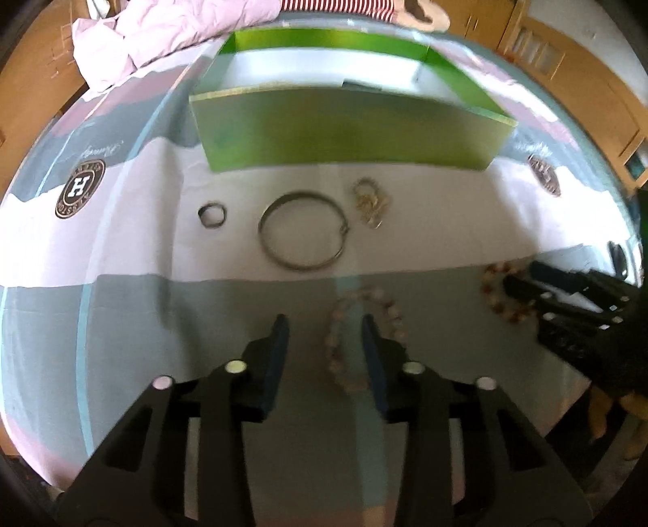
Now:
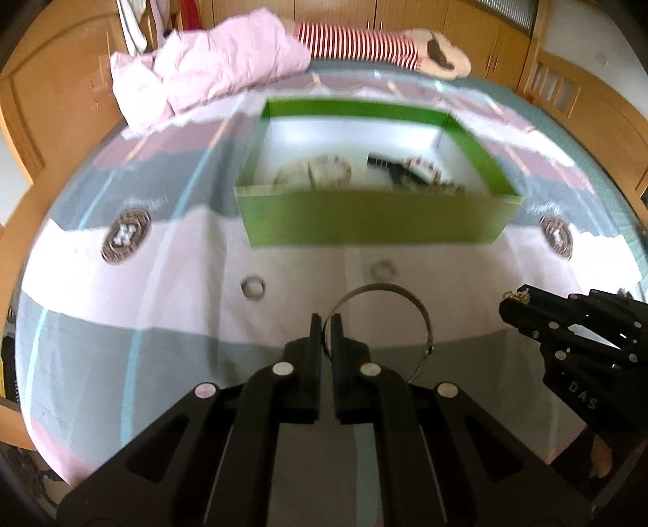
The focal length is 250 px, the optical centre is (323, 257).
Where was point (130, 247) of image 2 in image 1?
[83, 196]
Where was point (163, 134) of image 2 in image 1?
[124, 88]
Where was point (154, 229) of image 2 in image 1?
[107, 172]
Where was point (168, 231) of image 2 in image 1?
[122, 171]
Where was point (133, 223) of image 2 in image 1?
[88, 173]
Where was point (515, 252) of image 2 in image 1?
[507, 182]
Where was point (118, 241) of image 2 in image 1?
[71, 194]
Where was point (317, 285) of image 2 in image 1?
[289, 206]
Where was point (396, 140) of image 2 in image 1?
[373, 73]
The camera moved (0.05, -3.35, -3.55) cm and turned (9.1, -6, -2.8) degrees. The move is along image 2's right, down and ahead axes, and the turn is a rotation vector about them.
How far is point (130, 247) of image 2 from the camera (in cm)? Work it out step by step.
Same point in image 1: (83, 196)
Lens distortion: too large to triangulate
Estimated depth ≈ 22.7 cm
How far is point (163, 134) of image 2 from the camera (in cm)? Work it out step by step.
Same point in image 1: (124, 88)
Lens distortion: too large to triangulate
Estimated depth ≈ 38.0 cm
